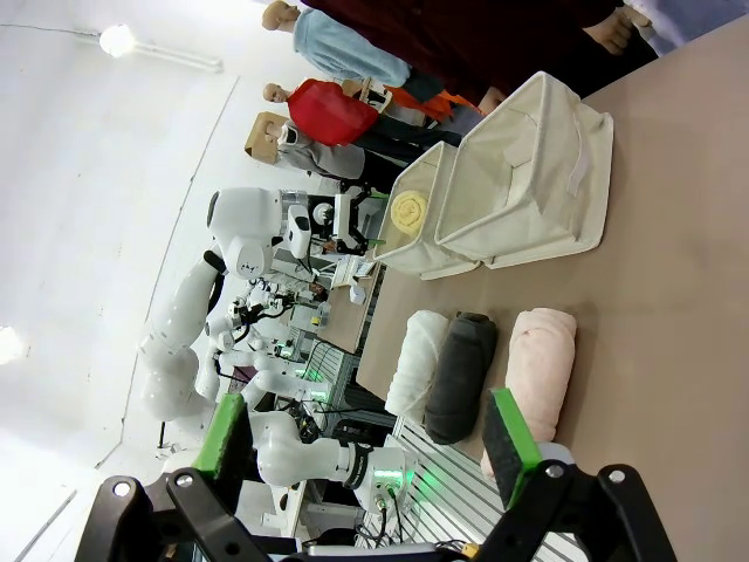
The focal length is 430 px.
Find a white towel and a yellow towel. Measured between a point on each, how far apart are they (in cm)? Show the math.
White towel: at (410, 386), depth ~ 77.2 cm
Yellow towel: at (410, 204), depth ~ 77.6 cm
Offset across the image ~ 33.8 cm
Depth offset = 77.6 - 77.2 = 0.4 cm
Distance = sqrt(offset across the image**2 + depth offset**2) = sqrt(33.8**2 + 0.4**2) = 33.8 cm
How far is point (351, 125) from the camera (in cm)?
301.1
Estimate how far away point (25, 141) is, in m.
3.549
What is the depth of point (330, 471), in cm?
102.2
